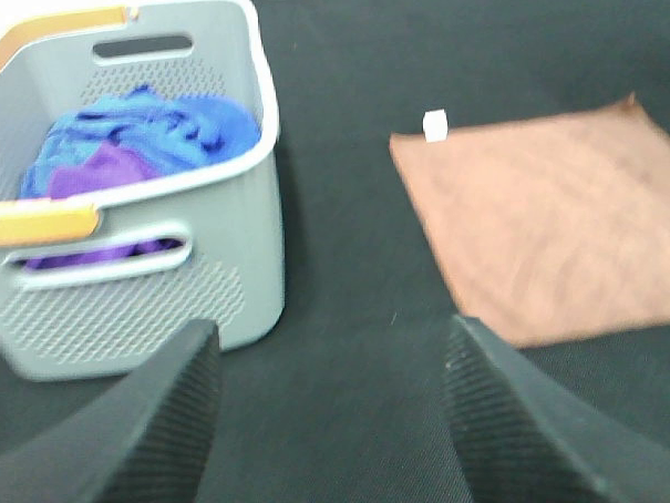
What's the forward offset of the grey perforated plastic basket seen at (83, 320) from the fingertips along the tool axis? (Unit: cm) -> Approximately 25.5 cm.
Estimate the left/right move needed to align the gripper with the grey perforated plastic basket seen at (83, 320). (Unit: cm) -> 18.1 cm to the left.
